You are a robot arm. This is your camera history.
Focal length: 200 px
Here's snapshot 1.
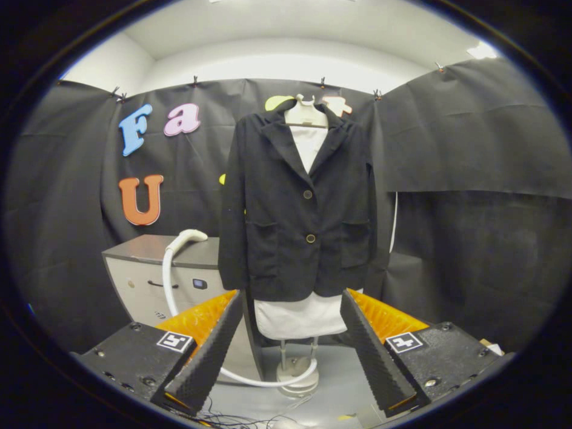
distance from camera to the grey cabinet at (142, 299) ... 47 centimeters
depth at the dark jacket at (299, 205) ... 49 centimeters
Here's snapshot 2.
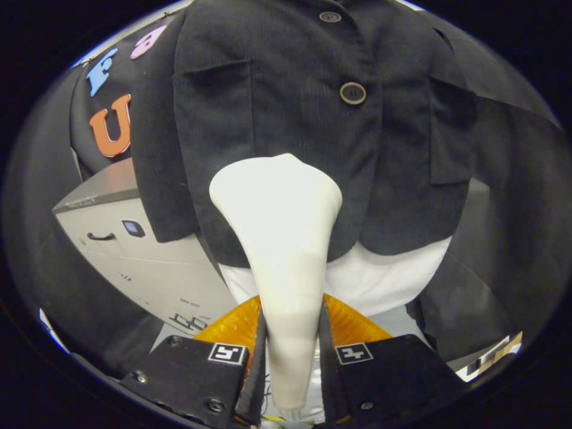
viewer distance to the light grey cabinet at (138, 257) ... 30 centimeters
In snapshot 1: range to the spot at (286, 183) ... 49 centimeters
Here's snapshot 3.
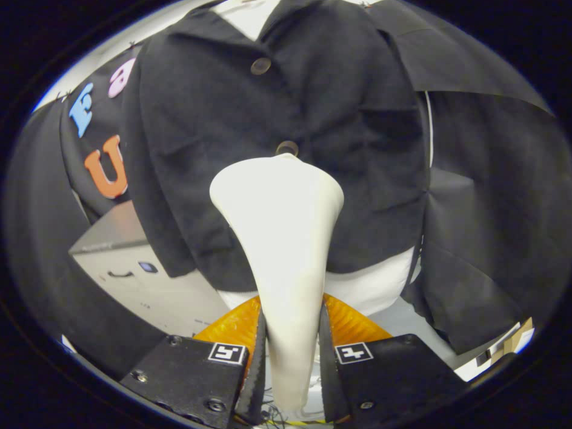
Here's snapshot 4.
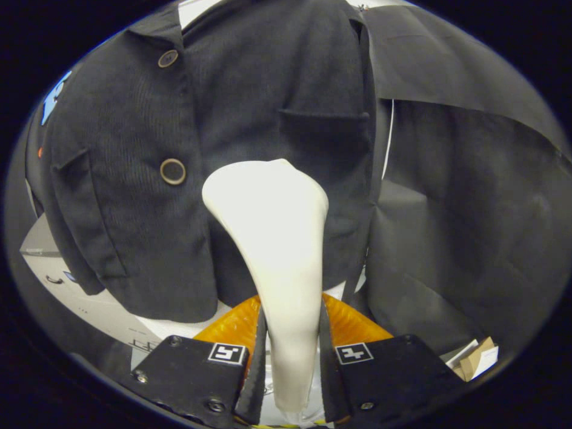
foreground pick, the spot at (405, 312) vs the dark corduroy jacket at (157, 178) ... the dark corduroy jacket at (157, 178)
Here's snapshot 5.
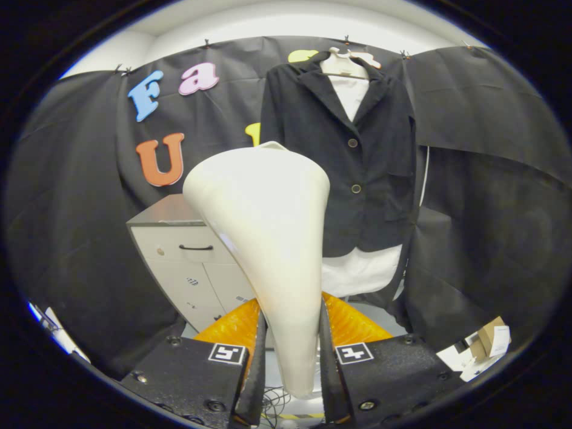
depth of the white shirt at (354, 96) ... 39 centimeters
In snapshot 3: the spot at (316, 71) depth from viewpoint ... 16 centimeters
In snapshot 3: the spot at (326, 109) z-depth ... 18 centimeters
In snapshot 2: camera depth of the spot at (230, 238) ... 19 centimeters
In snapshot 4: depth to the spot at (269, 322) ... 10 centimeters
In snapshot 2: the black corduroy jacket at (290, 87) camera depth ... 12 centimeters
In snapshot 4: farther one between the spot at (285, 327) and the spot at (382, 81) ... the spot at (382, 81)
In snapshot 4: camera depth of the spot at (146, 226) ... 14 centimeters
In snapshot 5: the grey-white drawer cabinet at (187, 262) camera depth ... 56 centimeters
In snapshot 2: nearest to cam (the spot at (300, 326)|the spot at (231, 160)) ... the spot at (300, 326)
